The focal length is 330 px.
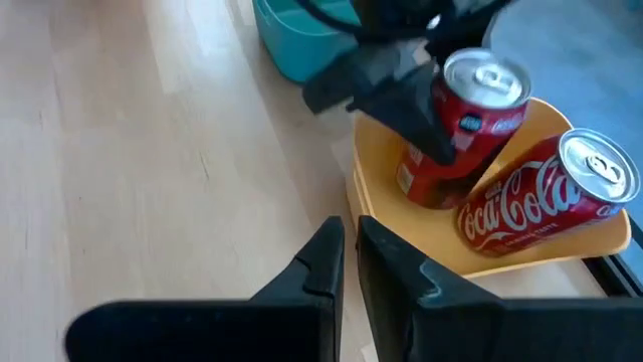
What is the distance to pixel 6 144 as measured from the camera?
0.925 ft

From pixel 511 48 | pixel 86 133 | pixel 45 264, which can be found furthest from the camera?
pixel 511 48

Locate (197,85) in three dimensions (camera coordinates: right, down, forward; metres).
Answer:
(-0.131, -0.100, 0.341)

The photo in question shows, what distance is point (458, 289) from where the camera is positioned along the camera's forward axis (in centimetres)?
6.1

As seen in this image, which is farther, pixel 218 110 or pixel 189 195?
pixel 218 110

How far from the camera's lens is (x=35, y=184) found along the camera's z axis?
27.1cm

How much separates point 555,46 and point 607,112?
0.484m

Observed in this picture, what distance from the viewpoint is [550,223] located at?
0.223m

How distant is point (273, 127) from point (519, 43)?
2.061m

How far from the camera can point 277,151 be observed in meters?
0.321

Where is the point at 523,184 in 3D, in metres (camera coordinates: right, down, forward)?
(0.143, 0.002, 0.230)

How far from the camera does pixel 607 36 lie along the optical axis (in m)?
2.018

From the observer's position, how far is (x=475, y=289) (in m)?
0.061

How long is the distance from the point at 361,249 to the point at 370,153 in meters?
0.208

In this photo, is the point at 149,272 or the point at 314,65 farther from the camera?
the point at 314,65

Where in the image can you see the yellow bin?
(522, 255)

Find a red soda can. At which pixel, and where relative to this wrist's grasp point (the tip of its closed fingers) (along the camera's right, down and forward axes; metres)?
(457,127), offset (0.076, -0.053, 0.099)

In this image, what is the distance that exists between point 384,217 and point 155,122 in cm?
23.8

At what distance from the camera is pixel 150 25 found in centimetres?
36.9
